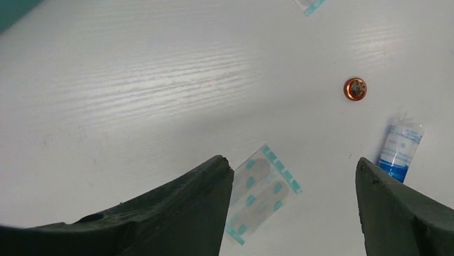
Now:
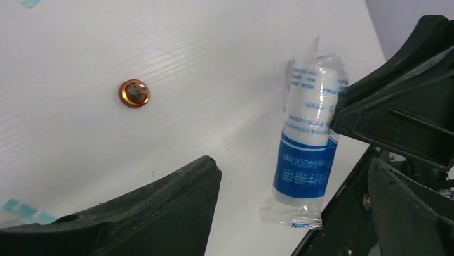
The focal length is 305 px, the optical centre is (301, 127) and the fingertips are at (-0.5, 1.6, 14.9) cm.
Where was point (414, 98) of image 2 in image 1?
out of view
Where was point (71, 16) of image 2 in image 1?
[329, 22]
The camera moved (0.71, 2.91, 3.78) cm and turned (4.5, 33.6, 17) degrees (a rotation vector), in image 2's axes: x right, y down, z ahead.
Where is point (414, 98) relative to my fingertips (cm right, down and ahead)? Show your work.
Same point in image 1: out of view, so can't triangulate
Depth by eye ≈ 18.5 cm
Right of the camera = (x − centre x) × depth ÷ focal length = (414 − 301) × 18.5 ÷ 305 = 6.9 cm
Down from the camera = (y − centre y) × depth ÷ focal length = (98 − 127) × 18.5 ÷ 305 = -1.8 cm
From the fingertips = (right, down, depth) − fingertips = (6.9, -1.8, 18.5) − (-0.5, 1.6, 14.9) = (7.4, -3.4, 3.6) cm
Is that point where the fingertips would close? no
